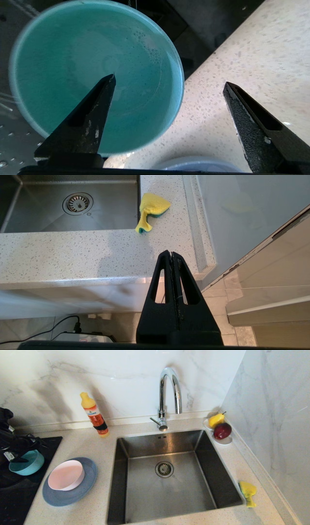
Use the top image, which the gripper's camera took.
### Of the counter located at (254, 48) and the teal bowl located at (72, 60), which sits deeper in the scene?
the counter

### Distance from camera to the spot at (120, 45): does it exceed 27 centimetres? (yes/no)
no

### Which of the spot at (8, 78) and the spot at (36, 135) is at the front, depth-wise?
the spot at (8, 78)

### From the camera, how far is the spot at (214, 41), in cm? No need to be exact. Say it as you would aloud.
eighteen centimetres

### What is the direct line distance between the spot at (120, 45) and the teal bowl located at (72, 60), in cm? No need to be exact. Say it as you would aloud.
five centimetres

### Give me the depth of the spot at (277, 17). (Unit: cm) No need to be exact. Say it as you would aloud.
eighteen centimetres

